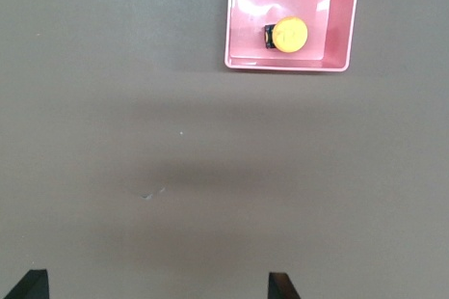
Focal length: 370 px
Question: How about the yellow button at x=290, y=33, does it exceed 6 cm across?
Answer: no

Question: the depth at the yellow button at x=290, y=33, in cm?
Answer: About 41.5 cm.

